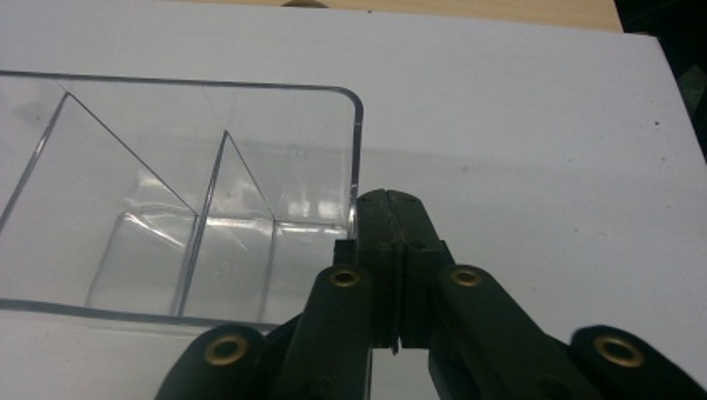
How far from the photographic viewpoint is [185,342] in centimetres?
16.6

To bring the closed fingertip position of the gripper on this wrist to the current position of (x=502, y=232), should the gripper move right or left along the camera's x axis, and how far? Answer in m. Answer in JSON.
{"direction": "right", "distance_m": 0.070}

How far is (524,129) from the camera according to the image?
216mm

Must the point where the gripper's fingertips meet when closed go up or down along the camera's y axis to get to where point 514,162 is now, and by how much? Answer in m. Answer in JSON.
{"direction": "up", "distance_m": 0.030}

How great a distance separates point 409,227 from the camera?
89 mm

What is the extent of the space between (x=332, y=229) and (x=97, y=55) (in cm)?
20.4

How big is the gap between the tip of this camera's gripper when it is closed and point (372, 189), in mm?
89

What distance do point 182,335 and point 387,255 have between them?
5.21 inches

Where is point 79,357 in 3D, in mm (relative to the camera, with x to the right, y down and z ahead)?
(-124, 72, 164)

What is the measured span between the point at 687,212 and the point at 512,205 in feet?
0.310

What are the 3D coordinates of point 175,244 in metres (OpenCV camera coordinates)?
(-0.091, 0.022, 0.186)

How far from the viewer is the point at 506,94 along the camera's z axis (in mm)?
228

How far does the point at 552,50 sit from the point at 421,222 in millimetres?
219

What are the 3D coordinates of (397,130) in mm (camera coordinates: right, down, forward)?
(27, -42, 215)

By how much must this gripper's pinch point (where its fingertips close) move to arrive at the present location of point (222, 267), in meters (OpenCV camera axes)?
(-0.073, 0.025, 0.068)

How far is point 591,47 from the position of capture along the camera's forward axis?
24.4 cm

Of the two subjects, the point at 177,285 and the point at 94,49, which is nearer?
the point at 177,285

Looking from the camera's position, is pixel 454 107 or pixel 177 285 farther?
pixel 454 107

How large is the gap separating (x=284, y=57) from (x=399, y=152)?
10.4 centimetres

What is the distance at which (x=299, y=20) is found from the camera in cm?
25.6

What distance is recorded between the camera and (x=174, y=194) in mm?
194

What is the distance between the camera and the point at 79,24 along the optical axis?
0.838ft

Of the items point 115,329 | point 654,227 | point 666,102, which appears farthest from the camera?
point 666,102

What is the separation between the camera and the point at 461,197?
19.8 centimetres

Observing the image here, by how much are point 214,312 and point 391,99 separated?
157mm

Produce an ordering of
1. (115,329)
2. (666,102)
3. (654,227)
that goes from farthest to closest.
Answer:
(666,102), (654,227), (115,329)
